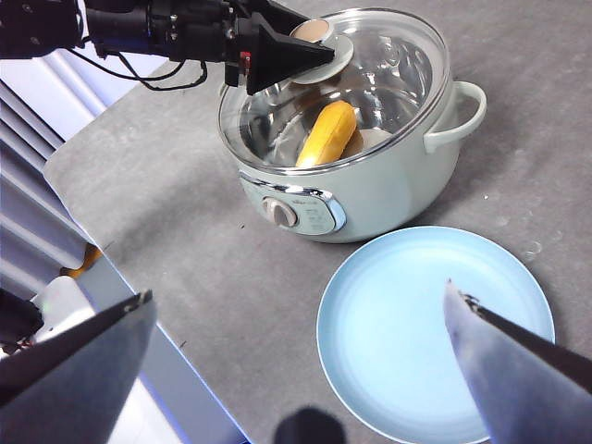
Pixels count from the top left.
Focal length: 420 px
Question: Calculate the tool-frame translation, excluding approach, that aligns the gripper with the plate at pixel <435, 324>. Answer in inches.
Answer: The sideways and vertical offset from the gripper's axis to the plate at pixel <435, 324> is 4.8 inches right and 6.2 inches down.

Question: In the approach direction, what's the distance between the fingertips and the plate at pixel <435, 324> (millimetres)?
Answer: Approx. 210 millimetres.

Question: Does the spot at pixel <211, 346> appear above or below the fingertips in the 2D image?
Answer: The spot at pixel <211, 346> appears below the fingertips in the 2D image.

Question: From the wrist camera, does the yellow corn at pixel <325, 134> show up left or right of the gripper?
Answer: Should be right.

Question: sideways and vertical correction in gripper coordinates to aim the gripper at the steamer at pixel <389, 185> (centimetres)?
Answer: In the gripper frame, pointing the fingers straight at the steamer at pixel <389, 185> calls for a shift of 8.1 centimetres right and 3.7 centimetres down.

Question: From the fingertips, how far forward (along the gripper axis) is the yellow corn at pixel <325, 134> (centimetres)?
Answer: The yellow corn at pixel <325, 134> is 35.3 centimetres ahead.

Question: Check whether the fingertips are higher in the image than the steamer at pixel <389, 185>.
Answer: No.

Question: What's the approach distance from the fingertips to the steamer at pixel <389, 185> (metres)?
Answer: Approximately 0.256 metres.

